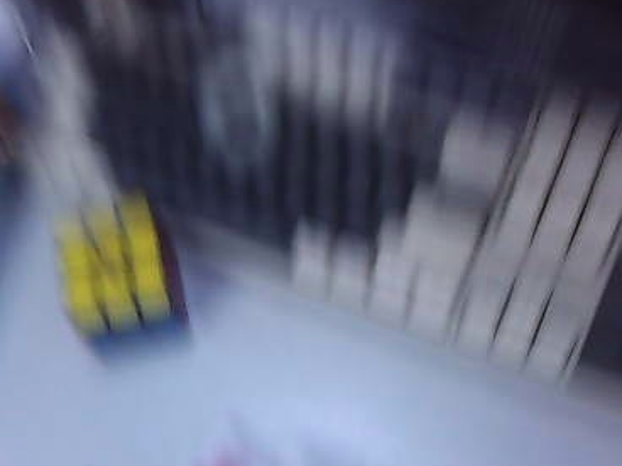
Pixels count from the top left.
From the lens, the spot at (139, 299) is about 435 millimeters away.
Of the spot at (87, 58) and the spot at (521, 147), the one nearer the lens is the spot at (521, 147).
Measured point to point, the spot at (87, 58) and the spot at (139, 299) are 187 millimeters apart.
